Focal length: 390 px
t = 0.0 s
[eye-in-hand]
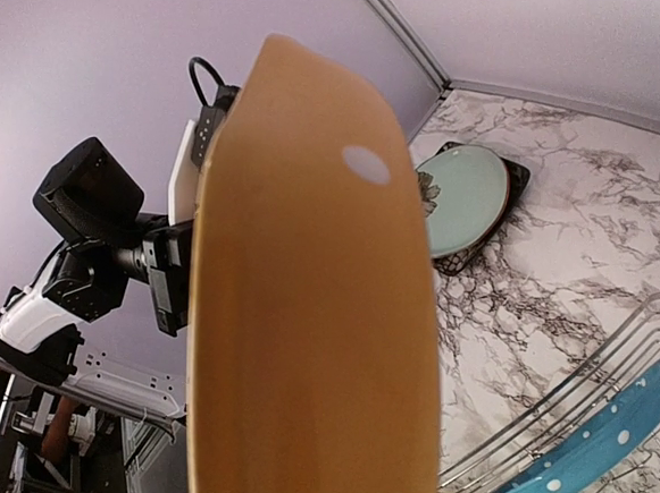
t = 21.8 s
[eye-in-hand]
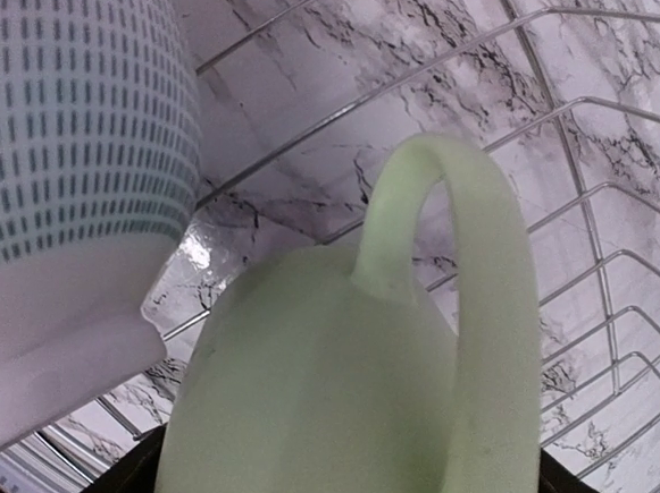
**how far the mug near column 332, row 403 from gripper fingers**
I'd put it at 4.2 cm.

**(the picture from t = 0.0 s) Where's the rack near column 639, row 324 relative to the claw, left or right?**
right

